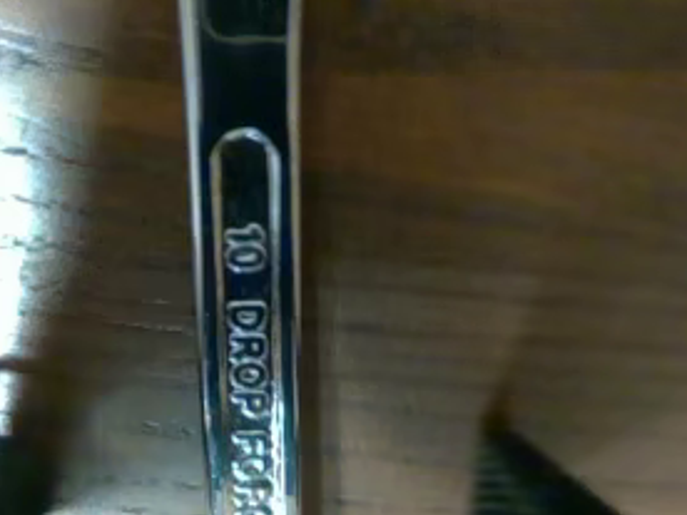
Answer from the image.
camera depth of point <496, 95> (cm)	7.9
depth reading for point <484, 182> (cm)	8.3
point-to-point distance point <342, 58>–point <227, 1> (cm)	1.3
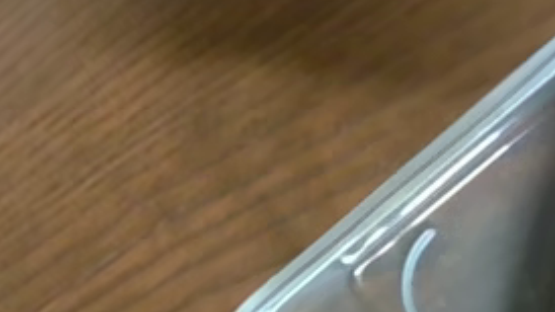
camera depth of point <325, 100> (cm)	24.8
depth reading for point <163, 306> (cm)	26.9
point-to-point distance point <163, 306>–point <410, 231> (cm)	10.6
